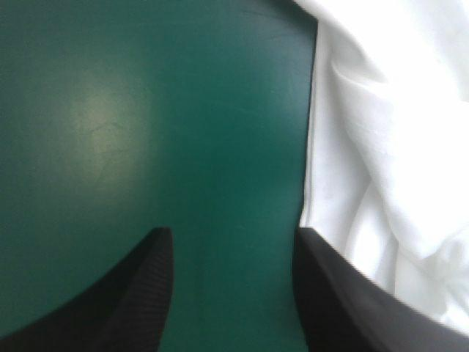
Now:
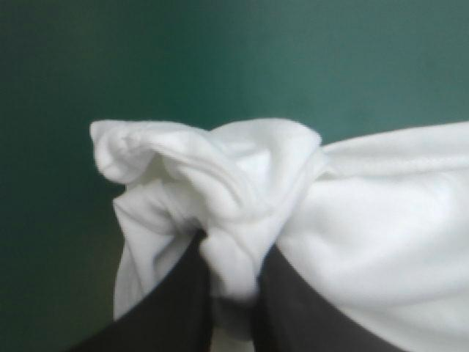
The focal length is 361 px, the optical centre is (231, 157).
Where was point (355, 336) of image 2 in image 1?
on the gripper
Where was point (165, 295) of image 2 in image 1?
on the gripper
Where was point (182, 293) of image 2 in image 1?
on the gripper
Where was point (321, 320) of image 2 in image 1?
on the gripper
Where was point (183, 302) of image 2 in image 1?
on the gripper
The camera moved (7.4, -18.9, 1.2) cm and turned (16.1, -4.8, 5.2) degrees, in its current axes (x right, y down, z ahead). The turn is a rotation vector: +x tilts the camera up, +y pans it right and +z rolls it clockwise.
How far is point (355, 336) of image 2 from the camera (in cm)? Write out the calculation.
Same point in image 1: it moves with the camera, so can't triangulate
Depth by eye ≈ 6.2 cm
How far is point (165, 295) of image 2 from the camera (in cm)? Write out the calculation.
Same point in image 1: it moves with the camera, so can't triangulate
Depth by eye ≈ 7.7 cm
